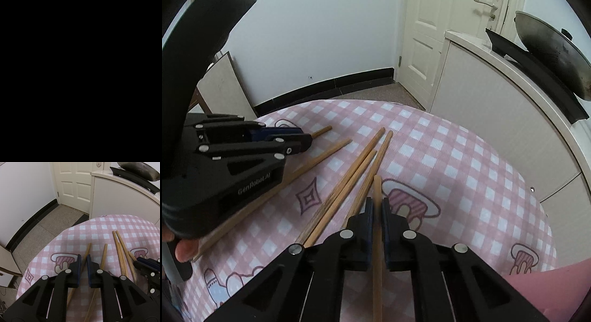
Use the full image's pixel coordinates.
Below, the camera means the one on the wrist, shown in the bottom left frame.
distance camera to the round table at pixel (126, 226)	16 cm
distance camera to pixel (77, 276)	8 cm
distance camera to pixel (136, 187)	18 cm
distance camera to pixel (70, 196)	108 cm
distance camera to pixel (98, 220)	17 cm
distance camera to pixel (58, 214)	122 cm
